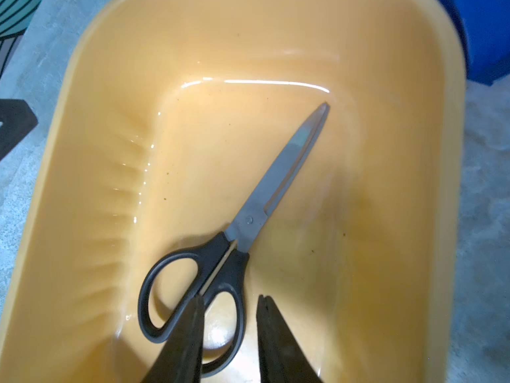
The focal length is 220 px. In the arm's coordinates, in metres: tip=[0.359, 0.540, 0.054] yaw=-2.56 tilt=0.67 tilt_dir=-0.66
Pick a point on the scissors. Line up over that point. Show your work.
Scissors: at (221, 258)
Spot straight below the gripper: (241, 286)
Offset right in the picture: about -0.012 m
Offset up in the picture: about 0.014 m
Picture right, in the arm's axes = (cos(yaw), sin(yaw)) = (cos(-2.56), sin(-2.56)) = (-0.836, -0.549)
Picture up, in the arm's axes = (-sin(yaw), cos(yaw)) = (0.549, -0.836)
Move = offset right * picture right + offset up * picture up = -0.012 * (-0.836, -0.549) + 0.014 * (0.549, -0.836) = (0.018, -0.005) m
Goal = tip + move = (0.359, 0.540) + (0.018, -0.005) = (0.377, 0.535) m
Length of the move = sqrt(0.018^2 + (-0.005)^2) = 0.019 m
Lined up before the move (within 0.02 m)? 0.019 < 0.02, so yes
